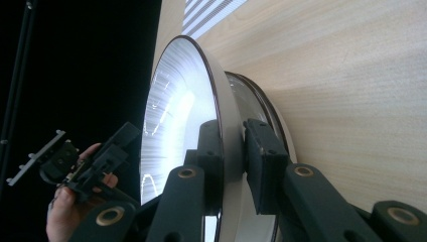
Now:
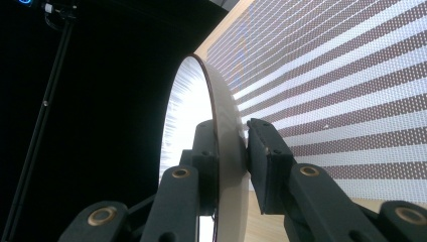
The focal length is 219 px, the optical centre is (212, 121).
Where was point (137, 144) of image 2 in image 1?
[131, 64]
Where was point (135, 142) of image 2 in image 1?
[129, 62]
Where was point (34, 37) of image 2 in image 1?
out of view
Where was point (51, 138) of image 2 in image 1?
[40, 47]
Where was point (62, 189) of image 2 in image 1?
[56, 99]
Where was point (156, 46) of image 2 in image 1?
out of view
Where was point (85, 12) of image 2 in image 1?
out of view
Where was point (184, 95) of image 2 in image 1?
moved
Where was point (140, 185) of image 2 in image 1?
[134, 105]
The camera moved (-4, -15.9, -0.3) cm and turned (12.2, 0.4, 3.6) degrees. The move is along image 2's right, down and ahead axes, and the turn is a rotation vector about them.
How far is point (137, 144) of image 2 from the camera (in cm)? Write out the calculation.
Match in image 1: (131, 64)
Lens distortion: small
Corrected for the turn = (131, 64) rotated by (-12.2, -0.4, -3.6) degrees = (130, 117)
Parallax in y = 117 - 144 = -27 px
Pixels from centre = 117 - 121 = -4 px
Depth = (focal length * move down - pixels from centre * move ahead) / parallax = (219 * (-15.9) - (-4) * (-0.3)) / (-27) = (-3482.1 - 1.2) / (-27) = -3483.3 / (-27) = 129.0 cm
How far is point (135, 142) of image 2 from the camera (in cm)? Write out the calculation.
Match in image 1: (129, 62)
Lens distortion: small
Corrected for the turn = (129, 62) rotated by (-12.2, -0.4, -3.6) degrees = (128, 115)
Parallax in y = 115 - 142 = -27 px
Pixels from centre = 115 - 121 = -6 px
Depth = (focal length * move down - pixels from centre * move ahead) / parallax = (219 * (-15.9) - (-6) * (-0.3)) / (-27) = (-3482.1 - 1.8) / (-27) = -3483.9 / (-27) = 129.0 cm
